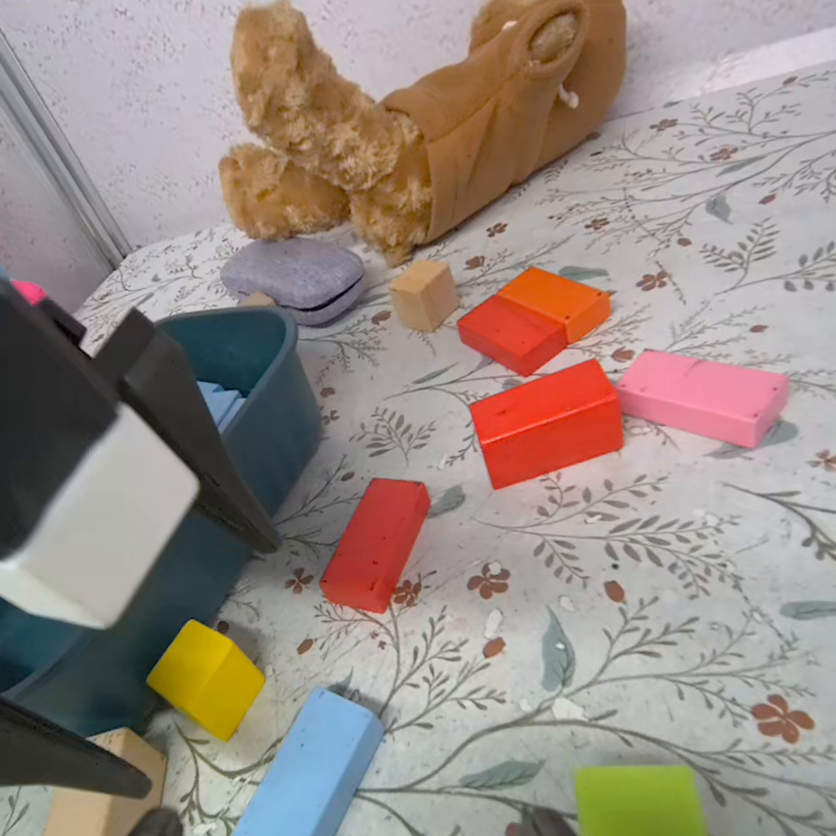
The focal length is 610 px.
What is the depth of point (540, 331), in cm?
32.8
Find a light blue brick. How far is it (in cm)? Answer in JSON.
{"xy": [294, 815], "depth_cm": 20.6}
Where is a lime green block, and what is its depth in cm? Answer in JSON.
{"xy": [640, 808], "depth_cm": 15.7}
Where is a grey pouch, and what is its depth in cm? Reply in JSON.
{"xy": [306, 273], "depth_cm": 43.3}
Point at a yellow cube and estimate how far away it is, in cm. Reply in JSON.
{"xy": [204, 675], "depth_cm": 24.1}
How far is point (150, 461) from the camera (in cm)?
11.2
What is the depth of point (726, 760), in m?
0.18
